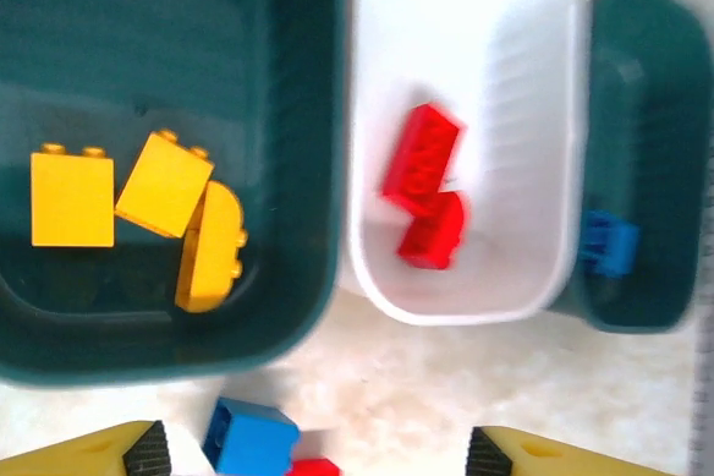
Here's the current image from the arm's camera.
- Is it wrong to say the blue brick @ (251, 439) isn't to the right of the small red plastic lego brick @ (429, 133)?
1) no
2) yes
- 1) no
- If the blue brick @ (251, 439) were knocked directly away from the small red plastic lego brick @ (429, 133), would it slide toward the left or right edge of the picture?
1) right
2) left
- 2) left
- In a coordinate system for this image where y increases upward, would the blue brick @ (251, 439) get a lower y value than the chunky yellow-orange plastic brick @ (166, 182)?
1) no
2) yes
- 2) yes
